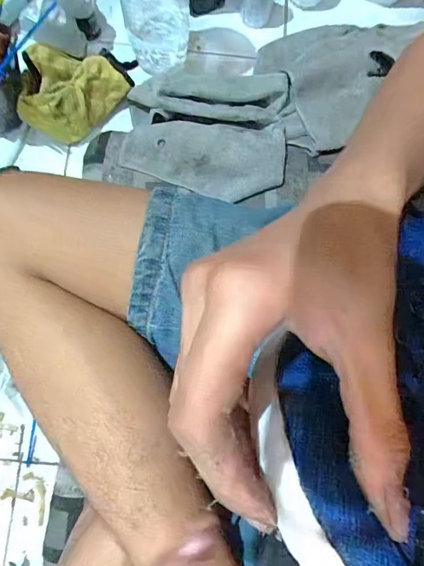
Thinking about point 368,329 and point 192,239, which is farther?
point 192,239

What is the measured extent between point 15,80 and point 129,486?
0.491 metres

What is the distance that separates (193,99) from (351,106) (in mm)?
213

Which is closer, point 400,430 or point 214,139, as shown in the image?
point 400,430

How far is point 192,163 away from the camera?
1.646 ft

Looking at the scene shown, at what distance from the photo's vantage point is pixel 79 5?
0.537 m

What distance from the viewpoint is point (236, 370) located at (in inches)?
4.84

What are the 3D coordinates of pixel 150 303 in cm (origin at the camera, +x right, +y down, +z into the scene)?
(-5.2, 1.7, 33.1)

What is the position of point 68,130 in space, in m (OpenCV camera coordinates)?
(-0.191, -0.204, 0.524)

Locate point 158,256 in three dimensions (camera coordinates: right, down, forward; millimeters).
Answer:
(-45, -22, 326)

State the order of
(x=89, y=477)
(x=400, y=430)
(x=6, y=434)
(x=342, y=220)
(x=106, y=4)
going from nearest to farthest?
1. (x=400, y=430)
2. (x=342, y=220)
3. (x=89, y=477)
4. (x=6, y=434)
5. (x=106, y=4)

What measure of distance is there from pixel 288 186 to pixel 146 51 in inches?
11.16

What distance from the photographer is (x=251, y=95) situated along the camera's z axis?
1.749ft

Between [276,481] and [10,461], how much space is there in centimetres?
44.6

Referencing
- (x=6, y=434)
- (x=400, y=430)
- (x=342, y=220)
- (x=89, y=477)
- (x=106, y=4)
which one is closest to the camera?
(x=400, y=430)

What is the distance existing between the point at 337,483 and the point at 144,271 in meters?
0.229

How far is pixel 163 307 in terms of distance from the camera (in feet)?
1.095

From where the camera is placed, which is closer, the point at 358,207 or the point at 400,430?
the point at 400,430

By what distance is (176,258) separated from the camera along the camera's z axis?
33.0cm

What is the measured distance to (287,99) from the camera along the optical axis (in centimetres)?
53.9

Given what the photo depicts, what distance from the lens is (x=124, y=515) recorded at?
0.296 m

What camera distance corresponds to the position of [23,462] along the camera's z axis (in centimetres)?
46.7

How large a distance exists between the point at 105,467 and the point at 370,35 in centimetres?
63.0
